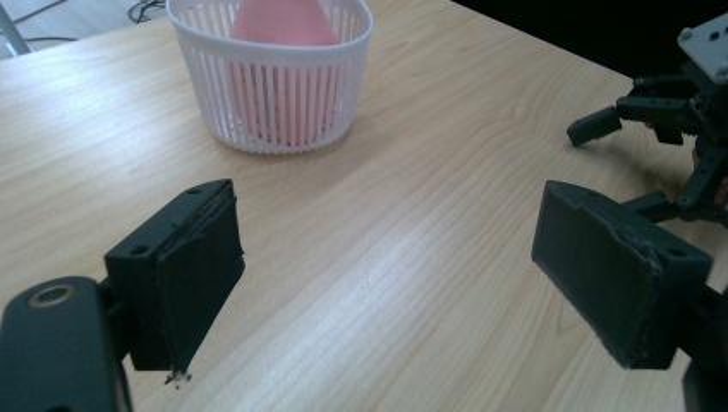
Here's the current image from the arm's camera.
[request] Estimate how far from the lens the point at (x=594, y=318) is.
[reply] Its depth is about 0.081 metres.
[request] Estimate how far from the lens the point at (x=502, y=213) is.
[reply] Its depth is about 0.278 metres.
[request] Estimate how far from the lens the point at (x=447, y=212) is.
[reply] Its depth is about 0.274 metres.
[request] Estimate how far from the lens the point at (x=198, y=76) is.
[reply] Its depth is about 0.249 metres.
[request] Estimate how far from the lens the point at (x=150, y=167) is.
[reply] Its depth is about 0.277 metres.
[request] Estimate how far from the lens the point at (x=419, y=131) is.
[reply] Its depth is about 0.332 metres.
